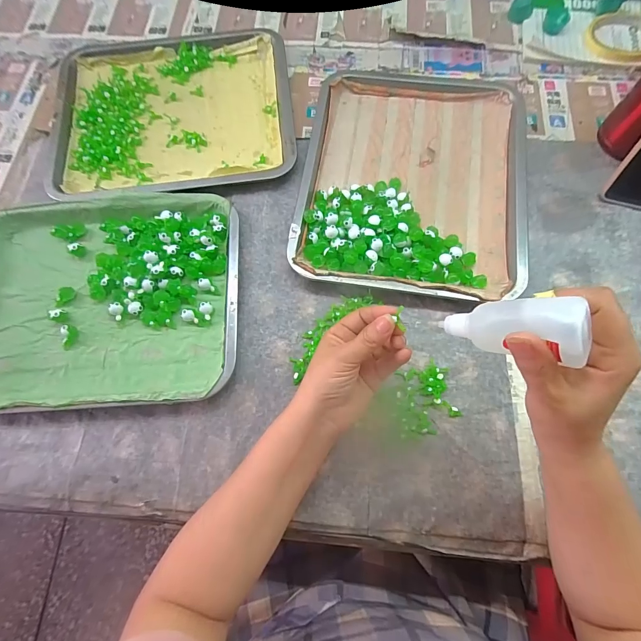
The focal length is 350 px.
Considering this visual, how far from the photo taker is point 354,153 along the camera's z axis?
457 millimetres

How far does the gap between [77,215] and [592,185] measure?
24.54 inches

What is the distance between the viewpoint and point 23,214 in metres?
0.421

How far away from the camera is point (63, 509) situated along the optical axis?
0.343 meters

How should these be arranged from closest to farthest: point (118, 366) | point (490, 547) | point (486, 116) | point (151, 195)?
1. point (490, 547)
2. point (118, 366)
3. point (151, 195)
4. point (486, 116)

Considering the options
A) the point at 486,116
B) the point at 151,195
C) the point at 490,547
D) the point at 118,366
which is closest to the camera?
the point at 490,547

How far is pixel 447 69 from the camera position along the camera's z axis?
19.45 inches

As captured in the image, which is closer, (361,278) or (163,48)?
(361,278)

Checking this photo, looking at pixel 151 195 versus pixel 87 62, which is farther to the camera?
pixel 87 62

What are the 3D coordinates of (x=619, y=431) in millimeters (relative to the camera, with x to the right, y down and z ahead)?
(294, 109, 346)

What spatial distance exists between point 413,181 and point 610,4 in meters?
0.395

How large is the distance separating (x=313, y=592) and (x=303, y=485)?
0.579 ft

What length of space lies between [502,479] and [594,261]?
0.876 ft

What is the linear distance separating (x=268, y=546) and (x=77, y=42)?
722 millimetres

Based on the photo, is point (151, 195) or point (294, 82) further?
point (294, 82)

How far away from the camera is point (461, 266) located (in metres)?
0.394

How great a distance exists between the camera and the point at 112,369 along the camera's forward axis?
37.7 cm

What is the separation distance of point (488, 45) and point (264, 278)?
0.467m

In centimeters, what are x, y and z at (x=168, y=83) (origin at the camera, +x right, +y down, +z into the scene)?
(-21.5, -33.5, 49.7)

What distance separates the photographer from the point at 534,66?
489 mm

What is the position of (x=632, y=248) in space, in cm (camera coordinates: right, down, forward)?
(35.7, -8.2, 40.3)

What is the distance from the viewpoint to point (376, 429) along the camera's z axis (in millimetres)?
350

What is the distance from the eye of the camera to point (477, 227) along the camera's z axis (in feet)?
1.368
